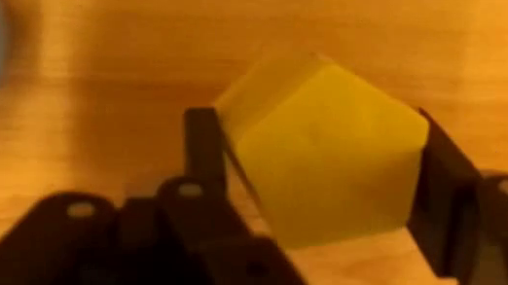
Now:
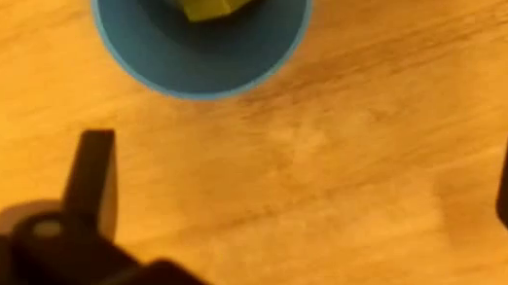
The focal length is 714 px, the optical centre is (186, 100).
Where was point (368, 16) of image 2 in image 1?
[102, 160]
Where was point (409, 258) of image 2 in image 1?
out of view
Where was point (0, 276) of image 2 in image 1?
on the gripper
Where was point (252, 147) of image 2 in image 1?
out of view
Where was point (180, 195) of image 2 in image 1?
out of view
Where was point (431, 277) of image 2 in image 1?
out of view
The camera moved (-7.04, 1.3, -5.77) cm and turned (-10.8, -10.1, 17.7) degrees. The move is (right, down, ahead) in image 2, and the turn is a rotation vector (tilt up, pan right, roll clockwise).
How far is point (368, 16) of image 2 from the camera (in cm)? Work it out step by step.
Same point in image 1: (102, 160)
Lens distortion: small
Corrected for the turn = (102, 160) rotated by (10.8, 10.1, -17.7) degrees = (228, 30)
Shift in x = 228 - 368 = -140 px
Pixels from centre = 228 - 186 = 42 px
Depth = (focal length * move right - pixels from centre * move ahead) / shift = (714 * (-7.04) - 42 * (-5.77)) / (-140) = (-5026.56 - (-242.34)) / (-140) = -4784.22 / (-140) = 34.2 cm
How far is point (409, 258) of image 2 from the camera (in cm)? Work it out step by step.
Same point in image 1: out of view, so can't triangulate
Depth: about 39.0 cm
